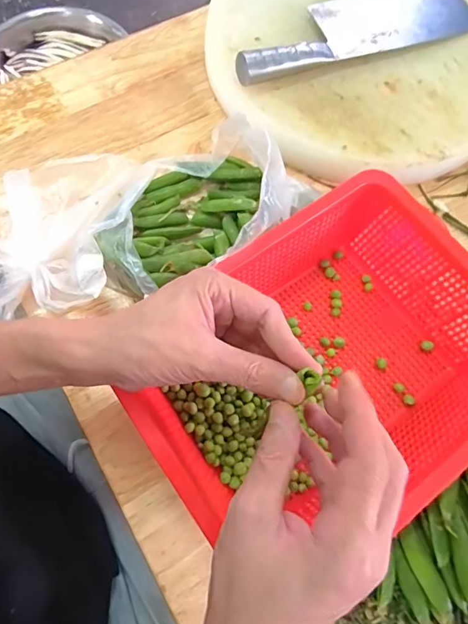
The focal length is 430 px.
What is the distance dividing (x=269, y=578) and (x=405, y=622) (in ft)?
0.71

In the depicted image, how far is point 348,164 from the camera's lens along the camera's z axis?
1.505 feet

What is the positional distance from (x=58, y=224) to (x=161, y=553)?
30.3cm

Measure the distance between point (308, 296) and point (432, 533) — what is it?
8.42 inches

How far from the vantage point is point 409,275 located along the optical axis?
43.2 centimetres

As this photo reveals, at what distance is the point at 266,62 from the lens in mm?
448

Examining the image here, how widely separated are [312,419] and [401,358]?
19.0 centimetres

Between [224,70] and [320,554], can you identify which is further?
[224,70]

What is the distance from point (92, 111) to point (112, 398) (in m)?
0.33

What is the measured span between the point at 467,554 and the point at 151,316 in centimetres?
29.1

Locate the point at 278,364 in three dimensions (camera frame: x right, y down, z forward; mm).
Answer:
(24, 30, 263)

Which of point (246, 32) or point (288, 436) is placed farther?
point (246, 32)

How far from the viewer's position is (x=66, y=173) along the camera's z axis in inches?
16.19

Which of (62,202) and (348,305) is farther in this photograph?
(348,305)

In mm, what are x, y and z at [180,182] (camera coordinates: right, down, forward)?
(-59, -141, 450)

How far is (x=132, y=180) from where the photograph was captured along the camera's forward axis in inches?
16.26

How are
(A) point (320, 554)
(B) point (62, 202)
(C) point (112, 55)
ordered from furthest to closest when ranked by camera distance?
1. (C) point (112, 55)
2. (B) point (62, 202)
3. (A) point (320, 554)

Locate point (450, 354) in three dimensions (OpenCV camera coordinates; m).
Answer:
(0.199, 0.037, 0.437)

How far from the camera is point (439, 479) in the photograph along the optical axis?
0.33 meters

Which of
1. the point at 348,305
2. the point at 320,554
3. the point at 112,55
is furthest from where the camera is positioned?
the point at 112,55

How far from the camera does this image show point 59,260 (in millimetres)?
385

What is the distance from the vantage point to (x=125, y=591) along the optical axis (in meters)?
0.49

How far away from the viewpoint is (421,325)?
0.44 meters
